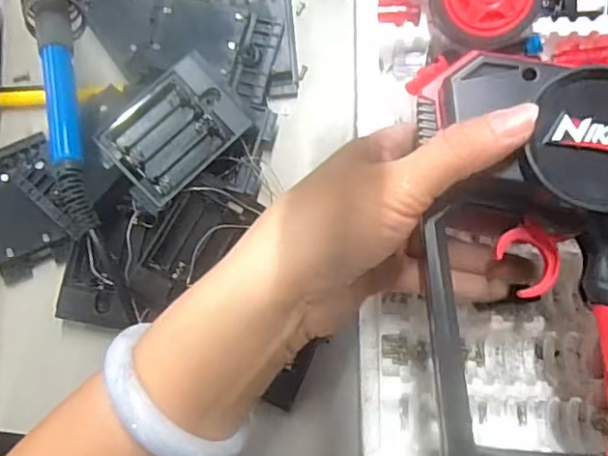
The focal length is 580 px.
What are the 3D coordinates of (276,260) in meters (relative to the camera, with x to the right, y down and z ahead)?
(-0.010, 0.012, 0.209)

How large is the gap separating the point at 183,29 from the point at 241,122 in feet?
0.221

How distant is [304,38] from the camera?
0.366m

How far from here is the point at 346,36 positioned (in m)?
0.363

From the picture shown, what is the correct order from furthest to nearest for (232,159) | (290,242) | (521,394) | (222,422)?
(232,159)
(521,394)
(222,422)
(290,242)

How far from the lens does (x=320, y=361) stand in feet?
1.120

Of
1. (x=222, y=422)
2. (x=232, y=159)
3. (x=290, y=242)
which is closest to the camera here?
(x=290, y=242)

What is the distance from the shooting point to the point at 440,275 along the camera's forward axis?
23.6 cm

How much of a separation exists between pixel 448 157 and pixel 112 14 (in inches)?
9.99

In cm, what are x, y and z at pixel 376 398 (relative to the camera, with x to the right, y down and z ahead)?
(3.7, 8.7, 29.8)

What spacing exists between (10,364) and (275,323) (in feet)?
0.724

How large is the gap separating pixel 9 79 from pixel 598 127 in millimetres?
346

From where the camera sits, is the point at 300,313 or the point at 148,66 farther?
the point at 148,66

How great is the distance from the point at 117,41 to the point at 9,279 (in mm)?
163

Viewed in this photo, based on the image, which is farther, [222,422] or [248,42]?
[248,42]

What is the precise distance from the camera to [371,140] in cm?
25.5

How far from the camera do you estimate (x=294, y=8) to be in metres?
0.366

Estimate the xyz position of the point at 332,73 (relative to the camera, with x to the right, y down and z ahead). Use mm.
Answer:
(17, -97, 361)

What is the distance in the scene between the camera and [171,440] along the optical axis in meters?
0.223

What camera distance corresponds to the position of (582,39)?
0.324 m

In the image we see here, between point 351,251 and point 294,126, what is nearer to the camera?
point 351,251

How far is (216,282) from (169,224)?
0.400 feet

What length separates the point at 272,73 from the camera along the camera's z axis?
347 millimetres
